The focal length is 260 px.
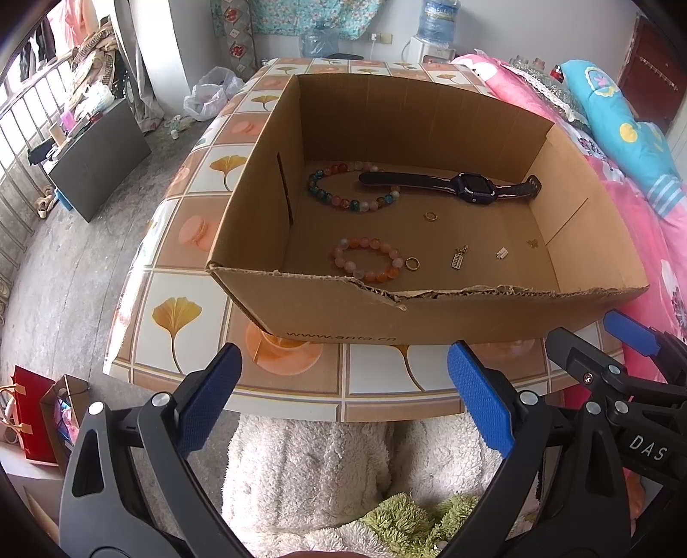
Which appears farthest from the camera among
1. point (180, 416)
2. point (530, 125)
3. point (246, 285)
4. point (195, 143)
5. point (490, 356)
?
point (195, 143)

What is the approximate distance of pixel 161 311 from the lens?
19.7cm

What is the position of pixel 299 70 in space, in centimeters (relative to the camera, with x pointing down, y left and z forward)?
(-47.4, 10.6, 47.5)

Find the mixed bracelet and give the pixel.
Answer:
(343, 188)

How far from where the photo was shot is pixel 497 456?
0.541 feet

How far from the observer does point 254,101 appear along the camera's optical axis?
0.38 m

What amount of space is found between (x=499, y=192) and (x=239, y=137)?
0.35 meters

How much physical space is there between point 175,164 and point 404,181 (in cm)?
123.6

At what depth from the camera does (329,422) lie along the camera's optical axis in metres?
0.17

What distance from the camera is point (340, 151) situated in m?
0.28

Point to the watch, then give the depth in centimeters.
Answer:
(451, 185), 26.7 centimeters

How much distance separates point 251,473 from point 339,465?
0.255 feet

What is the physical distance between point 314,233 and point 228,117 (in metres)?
0.29

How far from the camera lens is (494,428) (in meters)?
0.06

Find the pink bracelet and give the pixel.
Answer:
[367,265]

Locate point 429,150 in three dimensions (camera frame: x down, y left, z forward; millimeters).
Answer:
(-142, -97, 271)

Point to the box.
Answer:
(343,317)

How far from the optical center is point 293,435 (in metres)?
0.17

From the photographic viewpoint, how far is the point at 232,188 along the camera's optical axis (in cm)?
26.8

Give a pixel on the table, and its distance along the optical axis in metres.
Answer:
[171,301], 0.202 metres

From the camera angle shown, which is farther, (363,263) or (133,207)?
(133,207)

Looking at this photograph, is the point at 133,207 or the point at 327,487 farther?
the point at 133,207
